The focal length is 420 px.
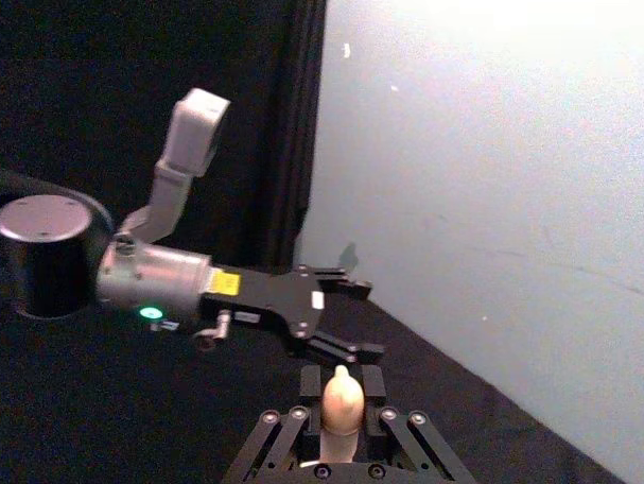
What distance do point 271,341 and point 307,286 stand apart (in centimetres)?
21.6

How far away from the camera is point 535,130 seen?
48.3 centimetres

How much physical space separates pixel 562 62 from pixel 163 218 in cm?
44.8

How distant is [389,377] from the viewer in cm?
50.6

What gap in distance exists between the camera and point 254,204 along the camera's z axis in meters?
0.981

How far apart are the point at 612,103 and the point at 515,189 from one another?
13.1cm

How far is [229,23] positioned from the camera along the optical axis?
0.857m

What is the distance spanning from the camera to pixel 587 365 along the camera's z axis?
427 mm

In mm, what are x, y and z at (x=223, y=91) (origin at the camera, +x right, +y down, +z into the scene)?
(-209, -318, 885)

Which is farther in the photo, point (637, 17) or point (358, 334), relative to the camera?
point (358, 334)

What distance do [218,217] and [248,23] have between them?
0.416 m

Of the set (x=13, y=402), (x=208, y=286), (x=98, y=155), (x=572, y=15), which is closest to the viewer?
(x=208, y=286)

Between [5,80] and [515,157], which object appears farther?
[5,80]

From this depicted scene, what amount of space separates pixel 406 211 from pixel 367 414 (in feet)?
1.839

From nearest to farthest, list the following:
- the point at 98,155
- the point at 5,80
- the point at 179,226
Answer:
the point at 5,80, the point at 98,155, the point at 179,226

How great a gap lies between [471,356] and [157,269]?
42.5 centimetres

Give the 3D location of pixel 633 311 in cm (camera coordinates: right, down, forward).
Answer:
(29.5, 6.6, 39.1)

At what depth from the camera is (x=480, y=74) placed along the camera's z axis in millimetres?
553

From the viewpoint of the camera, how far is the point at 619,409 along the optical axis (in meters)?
0.400

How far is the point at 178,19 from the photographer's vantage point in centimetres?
81.1

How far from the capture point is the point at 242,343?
1.738 ft

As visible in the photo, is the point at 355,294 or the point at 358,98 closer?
the point at 355,294

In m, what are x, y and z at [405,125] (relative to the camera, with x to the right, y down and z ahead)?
(0.137, -0.189, 0.682)
